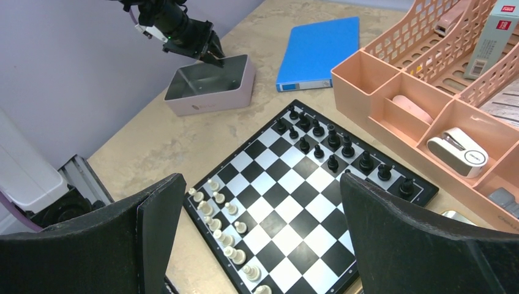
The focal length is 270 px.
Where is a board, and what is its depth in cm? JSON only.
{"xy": [278, 183], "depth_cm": 41.7}
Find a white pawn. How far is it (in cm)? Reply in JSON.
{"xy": [235, 254], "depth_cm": 34.9}
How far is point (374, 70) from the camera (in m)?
0.42
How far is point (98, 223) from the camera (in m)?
0.08
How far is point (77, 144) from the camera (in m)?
0.64
